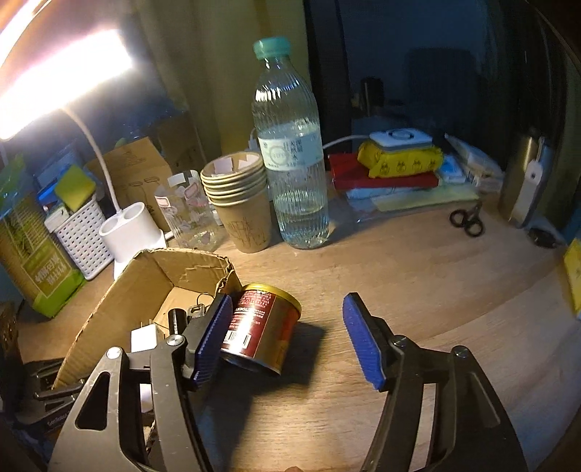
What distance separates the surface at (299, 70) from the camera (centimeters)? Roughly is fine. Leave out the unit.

28

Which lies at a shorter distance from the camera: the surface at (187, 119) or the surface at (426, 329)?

surface at (426, 329)

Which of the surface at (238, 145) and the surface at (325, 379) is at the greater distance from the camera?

surface at (238, 145)

